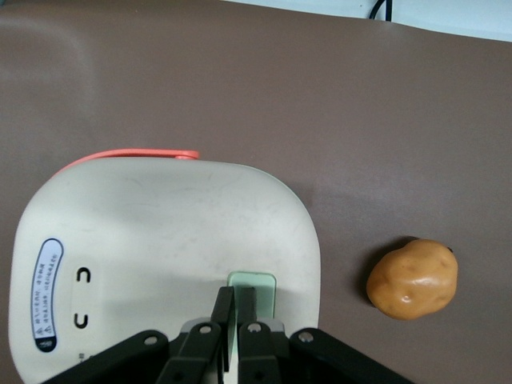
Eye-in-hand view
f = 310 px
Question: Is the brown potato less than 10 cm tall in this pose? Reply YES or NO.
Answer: YES.

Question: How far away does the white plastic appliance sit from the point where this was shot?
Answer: 17.6 cm.

